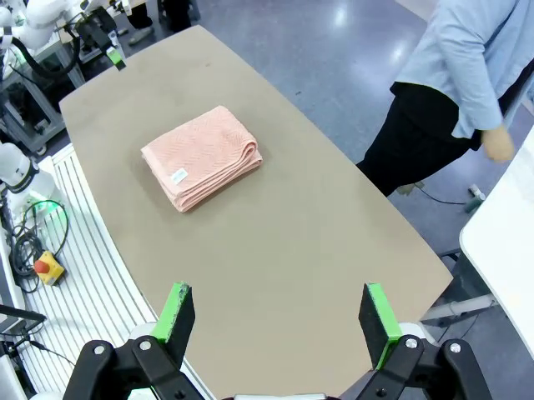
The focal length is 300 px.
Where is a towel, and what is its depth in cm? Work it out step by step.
Position in the image: (202, 155)
Edges: (159, 182), (245, 128)
Size in pixels = √((245 - 159)² + (182 - 128)²) = 102 px
Actual size ≈ 24.0 cm
Depth = focal length · actual size / size in pixels = 300 · 24.0 / 102 = 70.6 cm
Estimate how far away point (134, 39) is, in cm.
219.9
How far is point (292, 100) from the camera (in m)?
1.963
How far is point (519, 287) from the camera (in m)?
0.629
